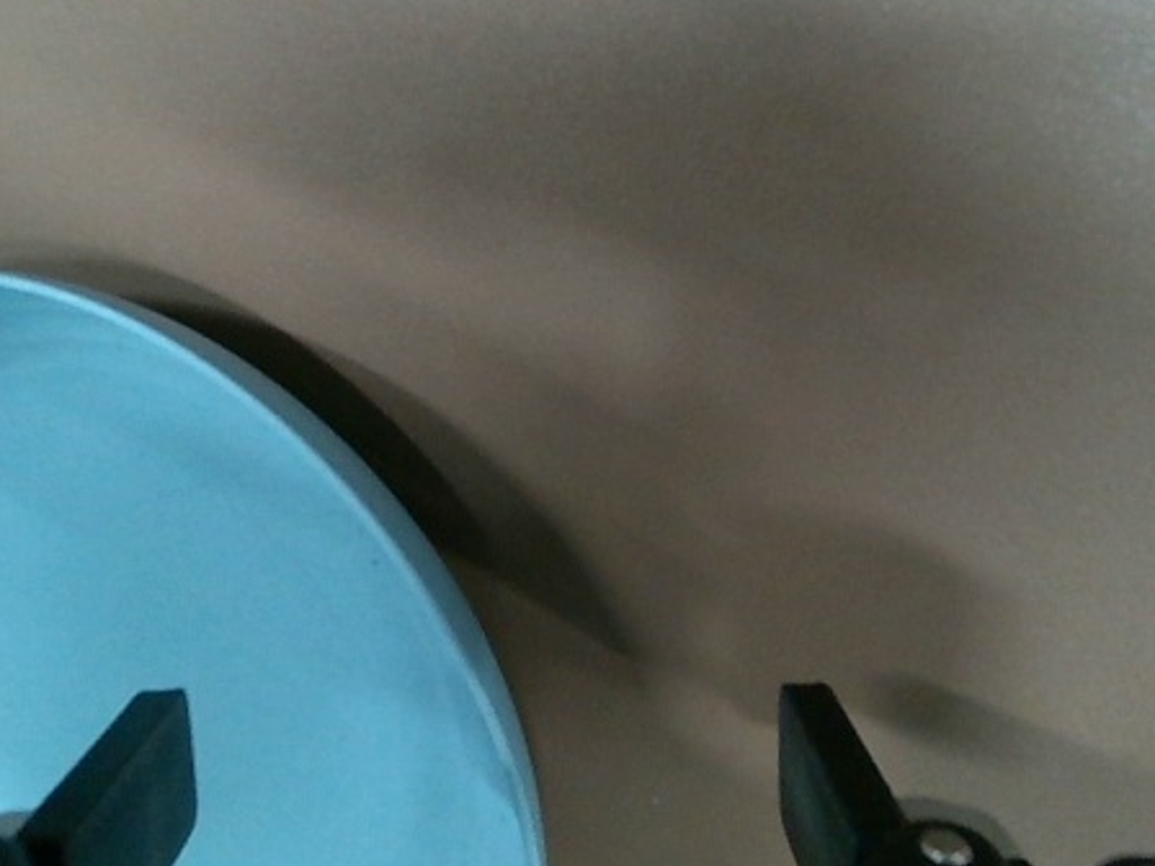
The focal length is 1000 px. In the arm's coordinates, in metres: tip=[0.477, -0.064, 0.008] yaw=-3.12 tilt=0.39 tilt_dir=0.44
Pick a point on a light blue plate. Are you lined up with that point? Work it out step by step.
Light blue plate: at (19, 506)
Where the gripper would land: (489, 699)
Error right in the image: about -0.116 m
Error up in the image: about 0.011 m
Image right, in the arm's axes = (cos(yaw), sin(yaw)) = (cos(-3.12), sin(-3.12)) = (-1.000, -0.022)
Image up, in the arm's axes = (-sin(yaw), cos(yaw)) = (0.022, -1.000)
Move = error right * image right + error up * image up = -0.116 * (-1.000, -0.022) + 0.011 * (0.022, -1.000) = (0.116, -0.008) m
Goal = tip + move = (0.477, -0.064) + (0.116, -0.008) = (0.593, -0.072) m
Length of the move = sqrt(0.116^2 + (-0.008)^2) = 0.116 m
Lined up (within 0.02 m)? 0.116 >= 0.02, so no
